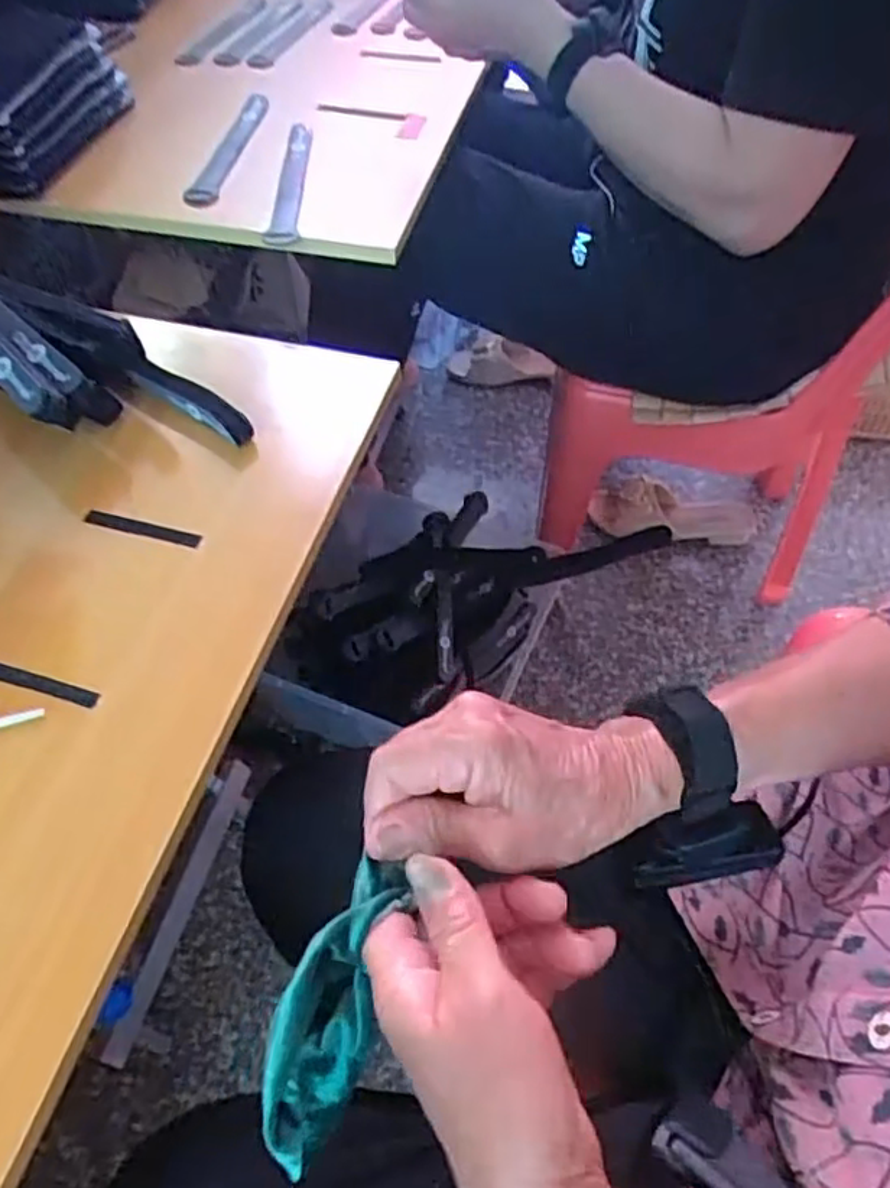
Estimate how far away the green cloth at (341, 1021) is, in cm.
32.7
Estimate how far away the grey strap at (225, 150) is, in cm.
69.1
